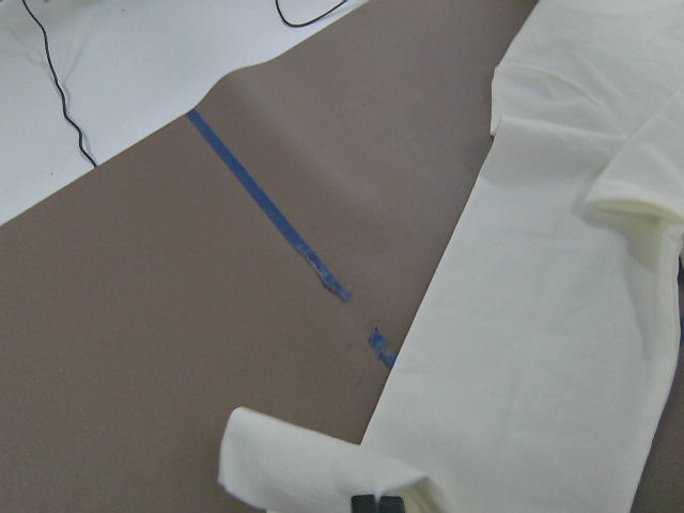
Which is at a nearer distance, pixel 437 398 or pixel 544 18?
pixel 437 398

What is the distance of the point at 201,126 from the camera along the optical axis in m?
0.457

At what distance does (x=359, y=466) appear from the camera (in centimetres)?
18.4

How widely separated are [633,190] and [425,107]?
17.3 centimetres

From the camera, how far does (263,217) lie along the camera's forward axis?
38.9cm

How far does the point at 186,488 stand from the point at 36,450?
112mm

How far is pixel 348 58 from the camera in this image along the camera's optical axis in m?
0.469

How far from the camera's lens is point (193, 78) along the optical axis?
675mm

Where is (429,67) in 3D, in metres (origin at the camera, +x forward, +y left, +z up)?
(0.443, -0.077, 0.171)

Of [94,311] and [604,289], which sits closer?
[604,289]

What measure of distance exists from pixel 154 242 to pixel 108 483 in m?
0.177

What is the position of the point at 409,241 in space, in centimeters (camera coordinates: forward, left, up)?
(35.4, -4.8, 1.3)

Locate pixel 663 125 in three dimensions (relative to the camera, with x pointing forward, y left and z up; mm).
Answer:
(360, -233, 97)

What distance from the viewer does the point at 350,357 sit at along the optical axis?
317mm

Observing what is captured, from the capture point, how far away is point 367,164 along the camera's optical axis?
0.398 meters

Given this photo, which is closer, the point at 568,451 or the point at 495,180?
the point at 568,451

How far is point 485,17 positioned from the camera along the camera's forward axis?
1.523 feet

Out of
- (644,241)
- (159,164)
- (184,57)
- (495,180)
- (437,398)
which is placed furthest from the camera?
(184,57)

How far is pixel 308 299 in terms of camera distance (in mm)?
344

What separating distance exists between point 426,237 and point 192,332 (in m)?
0.178

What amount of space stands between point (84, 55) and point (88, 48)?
0.015m

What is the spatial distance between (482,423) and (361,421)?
0.228 ft

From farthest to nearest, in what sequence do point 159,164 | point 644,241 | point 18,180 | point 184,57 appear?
point 184,57 → point 18,180 → point 159,164 → point 644,241
